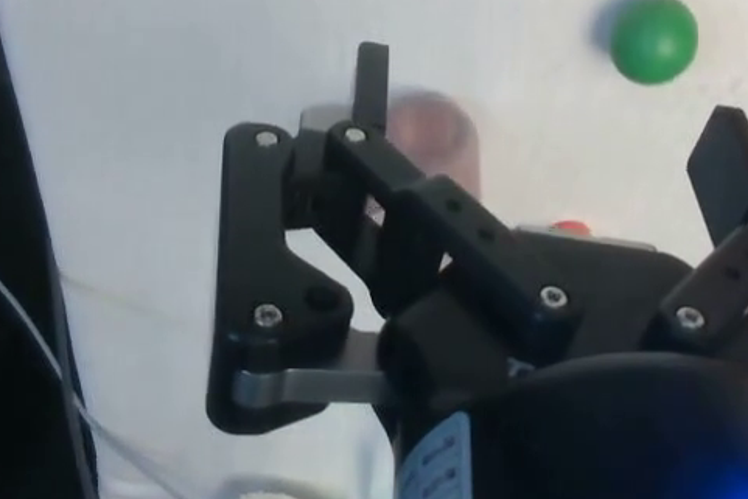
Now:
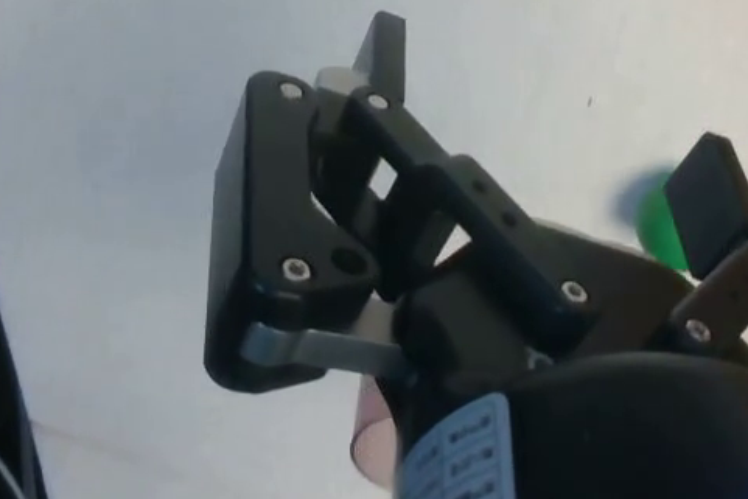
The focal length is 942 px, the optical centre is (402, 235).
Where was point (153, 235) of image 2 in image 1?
[168, 77]
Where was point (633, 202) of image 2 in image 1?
[609, 24]
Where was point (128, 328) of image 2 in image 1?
[148, 175]
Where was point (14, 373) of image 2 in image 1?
[44, 226]
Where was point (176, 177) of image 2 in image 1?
[188, 16]
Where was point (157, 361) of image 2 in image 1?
[176, 209]
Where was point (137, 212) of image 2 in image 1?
[153, 53]
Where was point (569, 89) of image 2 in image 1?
out of view
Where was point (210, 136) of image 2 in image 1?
out of view
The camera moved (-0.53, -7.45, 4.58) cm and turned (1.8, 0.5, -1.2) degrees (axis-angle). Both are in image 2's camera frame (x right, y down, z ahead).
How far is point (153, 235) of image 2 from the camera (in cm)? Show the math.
Same point in image 1: (168, 77)
Lens distortion: small
With the camera's turn undone = (168, 77) rotated by (-1.8, -0.5, 1.2) degrees = (163, 102)
Disparity in y = 102 − 235 = -133 px
Pixels from centre = 102 − 235 = -133 px
Depth = (focal length × move down − pixels from centre × move ahead) ÷ disparity = (942 × (-7.45) − (-133) × 4.58) ÷ (-133) = (-7017.9 − (-609.14)) ÷ (-133) = -6408.76 ÷ (-133) = 48.2 cm
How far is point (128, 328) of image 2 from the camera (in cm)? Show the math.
Same point in image 1: (148, 175)
Lens distortion: small
With the camera's turn undone = (148, 175) rotated by (-1.8, -0.5, 1.2) degrees = (141, 199)
Disparity in y = 199 − 328 = -129 px
Pixels from centre = 199 − 235 = -36 px
Depth = (focal length × move down − pixels from centre × move ahead) ÷ disparity = (942 × (-7.45) − (-36) × 4.58) ÷ (-129) = (-7017.9 − (-164.88)) ÷ (-129) = -6853.02 ÷ (-129) = 53.1 cm
